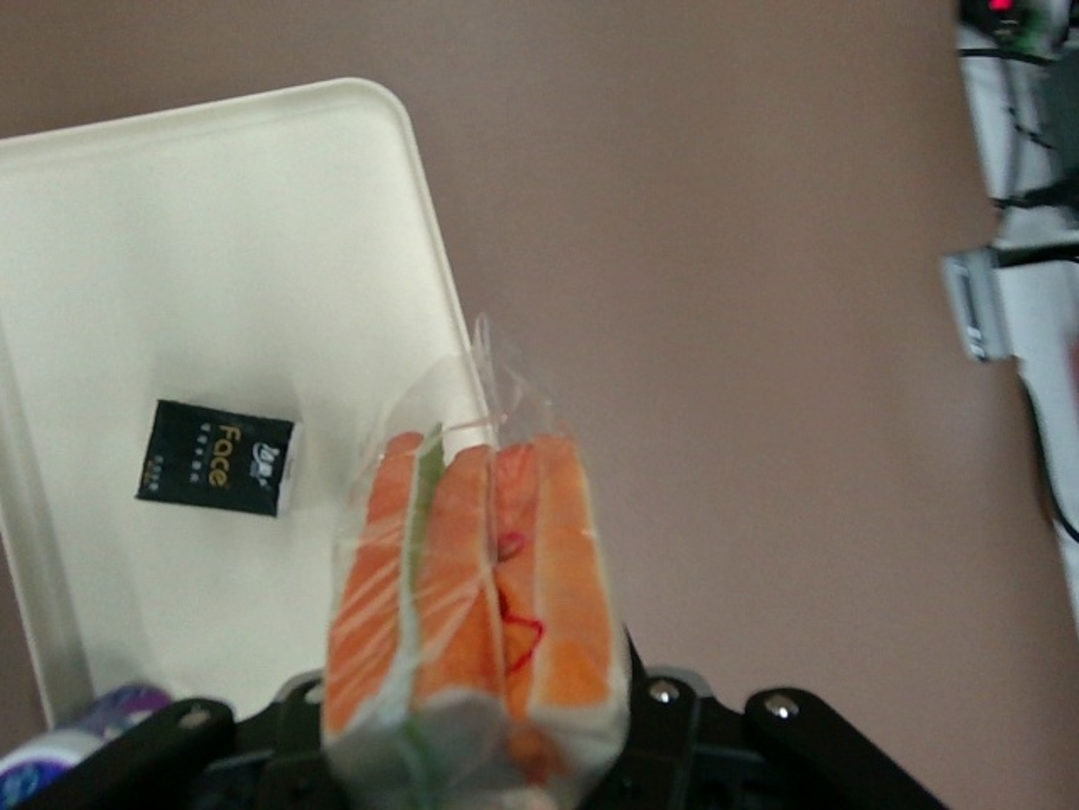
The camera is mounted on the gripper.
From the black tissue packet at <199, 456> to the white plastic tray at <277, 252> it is 5.0 inches.
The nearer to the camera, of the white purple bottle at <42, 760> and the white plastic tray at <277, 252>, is the white purple bottle.
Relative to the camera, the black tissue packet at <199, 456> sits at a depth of 13.4 inches.
